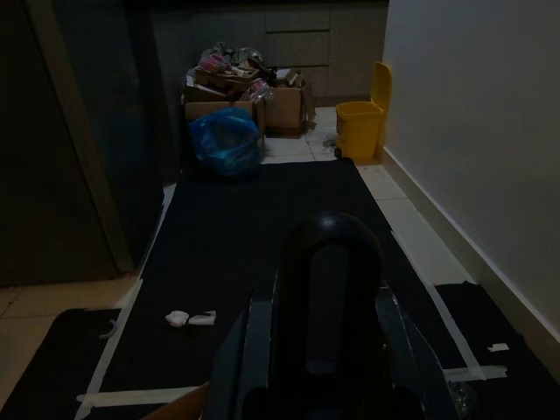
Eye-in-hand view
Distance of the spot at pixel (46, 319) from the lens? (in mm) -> 984 millimeters
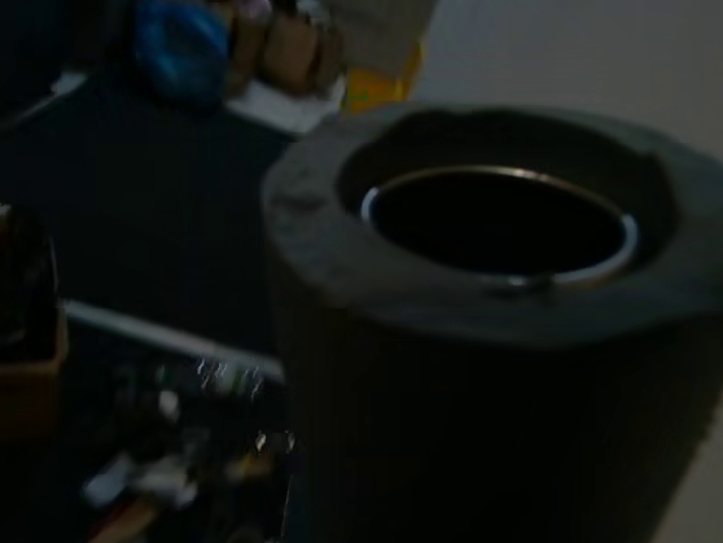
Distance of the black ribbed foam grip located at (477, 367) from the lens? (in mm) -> 70 millimeters
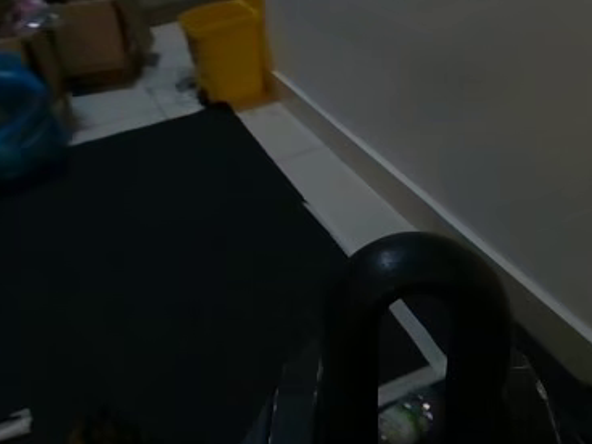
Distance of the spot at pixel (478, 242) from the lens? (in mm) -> 1122 millimeters
